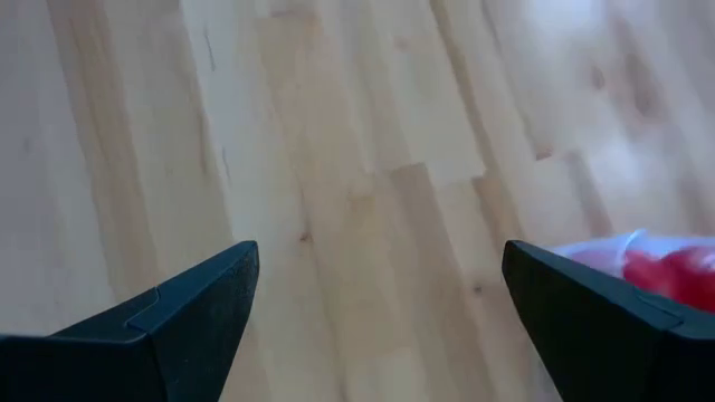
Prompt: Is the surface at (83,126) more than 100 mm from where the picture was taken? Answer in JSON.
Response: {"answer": true}

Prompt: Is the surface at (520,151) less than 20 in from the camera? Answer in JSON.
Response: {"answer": true}

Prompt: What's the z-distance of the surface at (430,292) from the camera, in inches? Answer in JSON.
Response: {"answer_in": 9.4}

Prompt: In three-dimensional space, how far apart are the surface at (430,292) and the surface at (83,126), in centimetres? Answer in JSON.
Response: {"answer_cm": 23.6}

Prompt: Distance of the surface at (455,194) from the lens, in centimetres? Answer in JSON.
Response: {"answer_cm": 25.3}

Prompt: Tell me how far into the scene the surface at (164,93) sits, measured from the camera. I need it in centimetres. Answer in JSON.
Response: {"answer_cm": 22.6}

